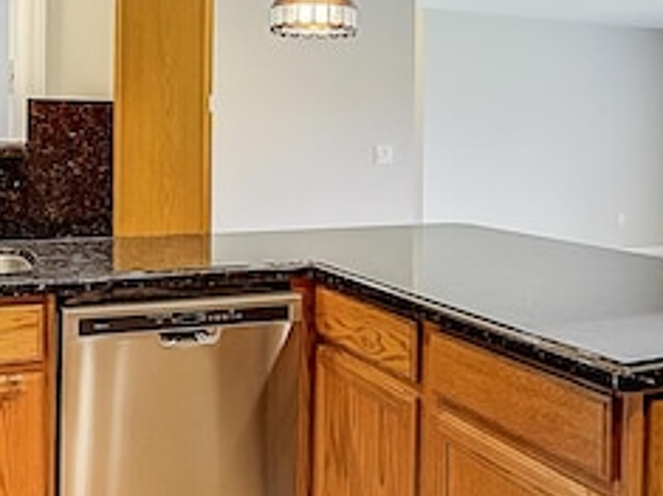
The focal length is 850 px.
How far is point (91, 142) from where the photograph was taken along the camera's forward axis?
9.02 ft

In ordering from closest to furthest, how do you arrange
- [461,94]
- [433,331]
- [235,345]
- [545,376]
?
[545,376] < [433,331] < [235,345] < [461,94]

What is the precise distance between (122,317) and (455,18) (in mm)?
6568

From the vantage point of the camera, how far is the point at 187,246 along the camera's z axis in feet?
8.53

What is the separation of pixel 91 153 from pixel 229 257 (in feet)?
2.37

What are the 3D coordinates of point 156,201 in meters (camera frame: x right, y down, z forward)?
(-0.60, -0.17, 2.89)

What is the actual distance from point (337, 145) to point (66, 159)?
10.4ft

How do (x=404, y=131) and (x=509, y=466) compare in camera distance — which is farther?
(x=404, y=131)

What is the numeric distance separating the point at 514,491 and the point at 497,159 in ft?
22.8

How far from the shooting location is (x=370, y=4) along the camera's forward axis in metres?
5.79

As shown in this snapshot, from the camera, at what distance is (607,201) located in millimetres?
9121

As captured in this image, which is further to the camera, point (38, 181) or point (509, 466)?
point (38, 181)

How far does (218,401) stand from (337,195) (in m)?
3.62

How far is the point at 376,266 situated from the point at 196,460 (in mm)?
681

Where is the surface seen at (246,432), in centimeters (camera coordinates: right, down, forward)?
(-23, 47, 231)

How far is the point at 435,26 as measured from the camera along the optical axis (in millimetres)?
7922

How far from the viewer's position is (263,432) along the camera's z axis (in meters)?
2.33

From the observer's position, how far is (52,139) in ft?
8.85

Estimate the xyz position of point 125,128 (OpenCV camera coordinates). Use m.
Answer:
(-0.69, -0.41, 2.81)

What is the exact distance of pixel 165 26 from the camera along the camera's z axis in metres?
2.83

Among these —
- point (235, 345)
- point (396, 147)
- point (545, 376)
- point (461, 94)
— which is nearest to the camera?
point (545, 376)

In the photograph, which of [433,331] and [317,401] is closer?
[433,331]

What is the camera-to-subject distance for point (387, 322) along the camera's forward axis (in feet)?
6.74
